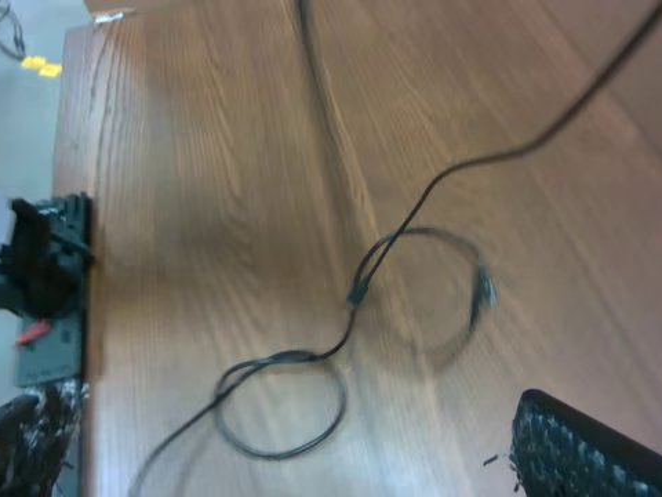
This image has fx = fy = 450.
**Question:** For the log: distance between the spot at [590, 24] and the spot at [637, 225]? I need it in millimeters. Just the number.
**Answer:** 322

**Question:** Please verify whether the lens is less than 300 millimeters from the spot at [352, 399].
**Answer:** no

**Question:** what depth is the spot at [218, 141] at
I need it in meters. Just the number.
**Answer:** 0.636

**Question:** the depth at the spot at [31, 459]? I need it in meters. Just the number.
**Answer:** 0.074

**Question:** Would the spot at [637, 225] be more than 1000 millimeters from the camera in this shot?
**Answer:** no

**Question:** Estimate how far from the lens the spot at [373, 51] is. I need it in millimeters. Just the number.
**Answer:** 715

